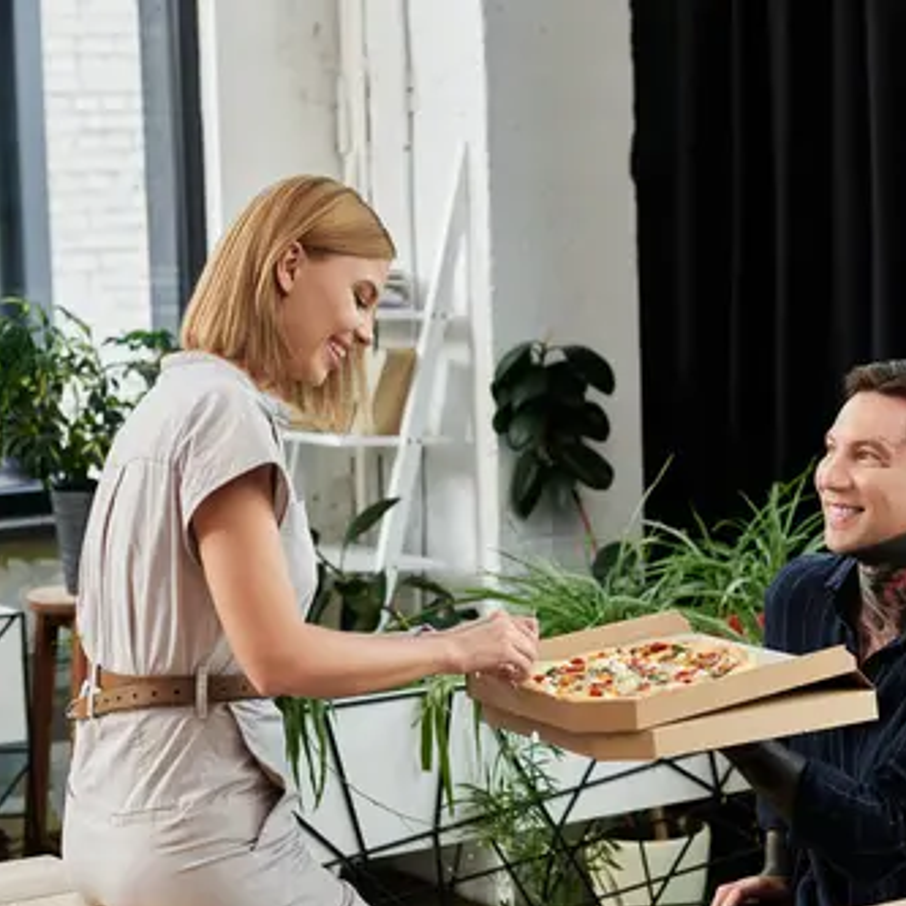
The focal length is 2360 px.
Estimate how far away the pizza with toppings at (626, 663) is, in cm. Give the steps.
Edges: (533, 689), (747, 650)
Real size ≈ 25.7 cm
Apparent size = sqrt((747 - 533)^2 + (689 - 650)^2) = 218 px
Distance = focal length * real size / apparent size = 2360 * 25.7 / 218 = 278.2 cm
